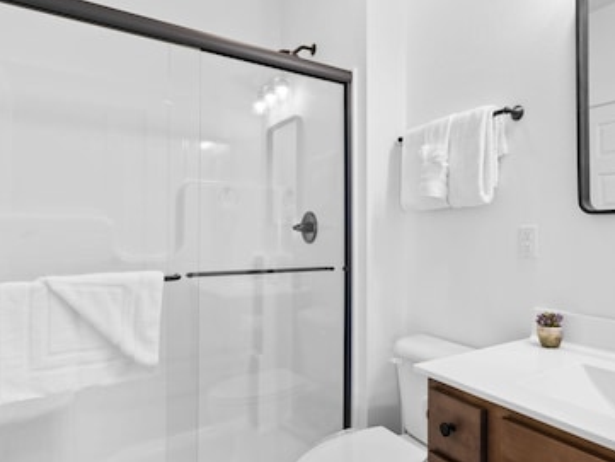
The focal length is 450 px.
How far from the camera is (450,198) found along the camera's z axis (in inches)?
62.8

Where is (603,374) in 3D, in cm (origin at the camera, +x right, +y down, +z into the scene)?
(73, 35, 101)

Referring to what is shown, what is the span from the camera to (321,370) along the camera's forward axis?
80.1 inches

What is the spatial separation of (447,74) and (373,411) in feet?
4.81

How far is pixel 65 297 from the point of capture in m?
1.58

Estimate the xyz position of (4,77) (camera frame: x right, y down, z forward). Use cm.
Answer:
(-105, -55, 181)

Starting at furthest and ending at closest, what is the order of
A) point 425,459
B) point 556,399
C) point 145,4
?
point 145,4, point 425,459, point 556,399

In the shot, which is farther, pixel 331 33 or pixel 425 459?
pixel 331 33

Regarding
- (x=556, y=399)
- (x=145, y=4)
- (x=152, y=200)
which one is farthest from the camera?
(x=145, y=4)

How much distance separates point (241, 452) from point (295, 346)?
47cm

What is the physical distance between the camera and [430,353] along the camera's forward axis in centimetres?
161

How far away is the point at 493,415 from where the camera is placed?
938 millimetres

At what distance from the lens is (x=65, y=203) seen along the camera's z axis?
73.8 inches

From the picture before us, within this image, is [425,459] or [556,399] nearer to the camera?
[556,399]

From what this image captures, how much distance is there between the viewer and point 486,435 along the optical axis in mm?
955

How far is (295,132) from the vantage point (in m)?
2.01

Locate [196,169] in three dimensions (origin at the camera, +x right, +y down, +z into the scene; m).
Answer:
(-0.43, -0.25, 1.92)

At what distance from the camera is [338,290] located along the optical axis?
2.03 metres

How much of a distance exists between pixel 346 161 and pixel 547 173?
2.98ft

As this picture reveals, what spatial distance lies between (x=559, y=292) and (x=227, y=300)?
130 centimetres

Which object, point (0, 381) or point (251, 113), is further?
point (251, 113)

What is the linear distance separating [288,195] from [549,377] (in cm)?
129

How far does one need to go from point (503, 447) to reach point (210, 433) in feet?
4.34
